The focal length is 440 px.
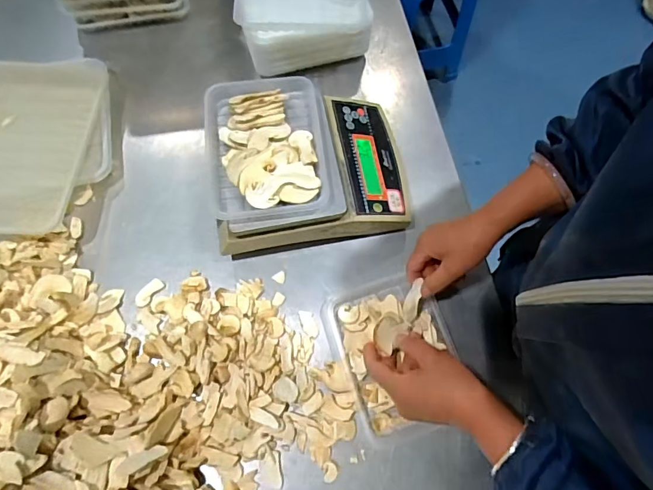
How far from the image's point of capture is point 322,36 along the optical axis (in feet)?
1.991

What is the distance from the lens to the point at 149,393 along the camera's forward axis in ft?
1.768

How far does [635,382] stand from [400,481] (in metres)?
0.377

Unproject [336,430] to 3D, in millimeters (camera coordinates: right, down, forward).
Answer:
(13, 214, 530)

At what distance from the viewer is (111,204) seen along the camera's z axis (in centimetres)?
62.1

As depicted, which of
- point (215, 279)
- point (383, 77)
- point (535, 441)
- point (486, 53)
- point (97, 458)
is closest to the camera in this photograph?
point (535, 441)

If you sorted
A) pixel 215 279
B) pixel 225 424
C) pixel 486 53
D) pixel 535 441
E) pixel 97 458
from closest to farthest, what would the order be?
1. pixel 535 441
2. pixel 97 458
3. pixel 225 424
4. pixel 215 279
5. pixel 486 53

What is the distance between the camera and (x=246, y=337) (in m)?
0.556

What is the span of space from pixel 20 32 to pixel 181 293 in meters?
0.518

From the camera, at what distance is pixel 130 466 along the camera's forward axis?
1.527 feet

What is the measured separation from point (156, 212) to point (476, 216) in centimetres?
42.2

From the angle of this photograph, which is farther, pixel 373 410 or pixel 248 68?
pixel 248 68

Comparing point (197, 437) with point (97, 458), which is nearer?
point (97, 458)

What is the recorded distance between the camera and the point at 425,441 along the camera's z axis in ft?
1.735

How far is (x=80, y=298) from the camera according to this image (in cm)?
56.5

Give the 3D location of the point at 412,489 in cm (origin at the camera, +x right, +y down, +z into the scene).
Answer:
(9.8, 27.6, 51.7)

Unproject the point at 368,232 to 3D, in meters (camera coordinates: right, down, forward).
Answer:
(0.057, -0.018, 0.592)

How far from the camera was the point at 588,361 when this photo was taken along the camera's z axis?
0.235 meters

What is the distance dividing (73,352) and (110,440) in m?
0.121

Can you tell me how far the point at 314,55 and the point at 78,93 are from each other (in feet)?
1.121

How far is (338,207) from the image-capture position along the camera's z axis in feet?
1.711

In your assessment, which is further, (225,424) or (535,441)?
(225,424)

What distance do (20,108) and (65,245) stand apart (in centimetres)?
22.2
